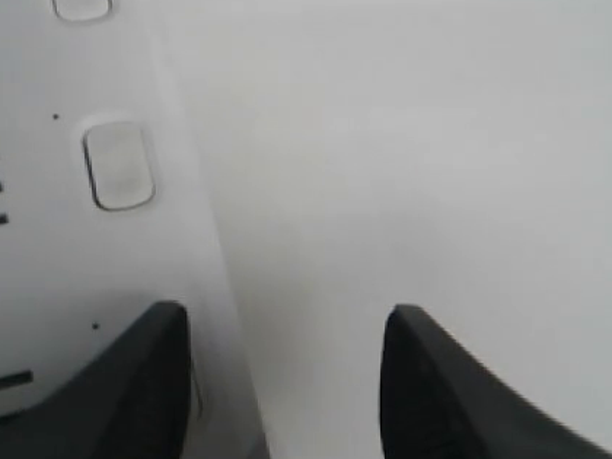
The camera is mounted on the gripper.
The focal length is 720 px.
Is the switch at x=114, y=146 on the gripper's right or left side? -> left
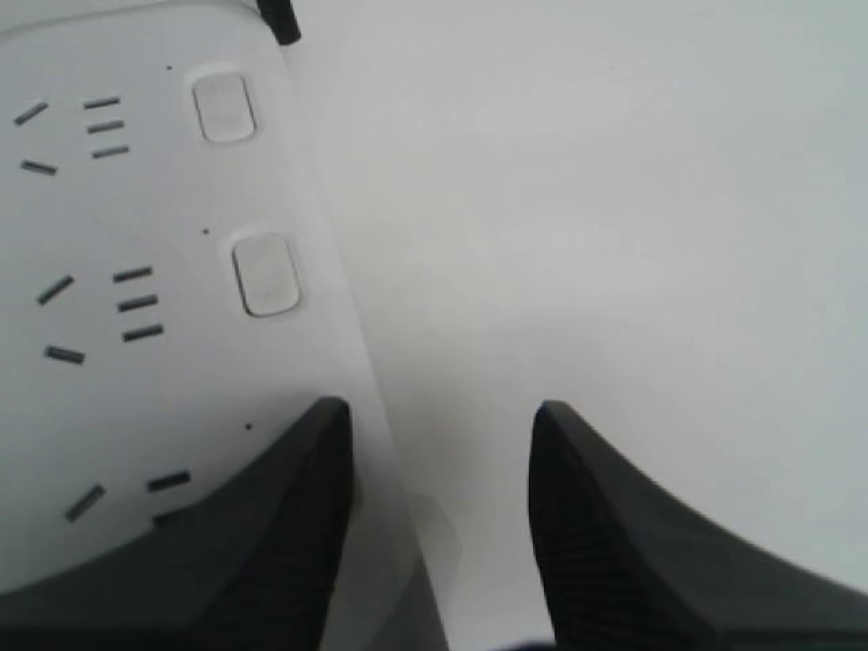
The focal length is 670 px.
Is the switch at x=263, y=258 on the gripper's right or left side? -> left
